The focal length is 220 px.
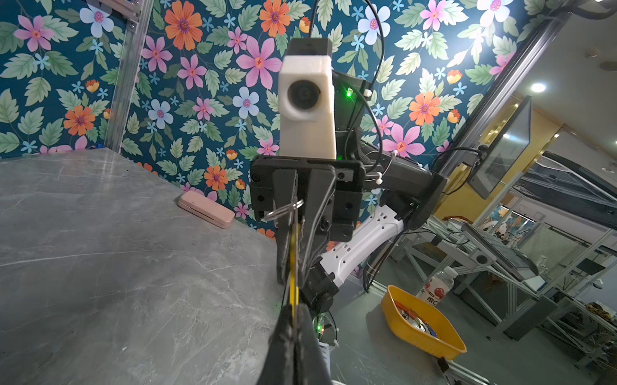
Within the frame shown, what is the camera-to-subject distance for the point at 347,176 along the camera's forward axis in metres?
0.184

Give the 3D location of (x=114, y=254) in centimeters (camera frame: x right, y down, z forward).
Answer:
(-36.6, 11.2, 43.5)

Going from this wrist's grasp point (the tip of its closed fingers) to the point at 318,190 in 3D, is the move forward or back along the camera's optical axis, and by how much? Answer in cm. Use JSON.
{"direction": "forward", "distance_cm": 6.8}

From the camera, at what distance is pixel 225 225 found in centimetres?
67.0

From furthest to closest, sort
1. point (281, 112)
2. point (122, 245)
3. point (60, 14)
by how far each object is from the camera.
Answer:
point (60, 14) > point (122, 245) > point (281, 112)

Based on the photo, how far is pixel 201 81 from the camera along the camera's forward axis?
2.264ft

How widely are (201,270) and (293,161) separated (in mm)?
431

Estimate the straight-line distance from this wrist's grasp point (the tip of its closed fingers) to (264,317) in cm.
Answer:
44.9

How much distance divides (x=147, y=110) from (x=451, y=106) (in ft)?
3.183

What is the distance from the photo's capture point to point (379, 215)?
0.476 m

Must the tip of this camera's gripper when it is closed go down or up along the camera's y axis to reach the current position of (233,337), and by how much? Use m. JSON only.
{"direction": "down", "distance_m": 0.208}

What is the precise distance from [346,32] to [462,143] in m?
0.458

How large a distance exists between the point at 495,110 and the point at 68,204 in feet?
3.612

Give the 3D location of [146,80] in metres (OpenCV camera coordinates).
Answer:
(-0.491, -0.352, 0.707)

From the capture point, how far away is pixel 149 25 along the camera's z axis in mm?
656

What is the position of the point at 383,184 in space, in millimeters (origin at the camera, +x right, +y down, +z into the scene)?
(151, -17, 375)

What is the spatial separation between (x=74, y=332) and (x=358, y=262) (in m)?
0.484

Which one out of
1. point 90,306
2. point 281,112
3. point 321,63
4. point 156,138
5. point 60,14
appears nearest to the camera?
point 321,63

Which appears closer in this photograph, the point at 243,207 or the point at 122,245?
the point at 122,245

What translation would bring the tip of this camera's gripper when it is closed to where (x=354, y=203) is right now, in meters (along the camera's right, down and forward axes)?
(0.054, -0.043, 0.102)

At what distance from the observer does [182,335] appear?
0.377 meters

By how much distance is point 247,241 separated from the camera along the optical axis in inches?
26.82

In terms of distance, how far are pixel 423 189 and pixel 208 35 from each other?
28.05 inches

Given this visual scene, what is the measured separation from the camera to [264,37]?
24.92 inches

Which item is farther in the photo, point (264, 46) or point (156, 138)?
point (156, 138)

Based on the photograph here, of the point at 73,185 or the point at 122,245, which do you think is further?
the point at 73,185

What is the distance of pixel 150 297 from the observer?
0.400m
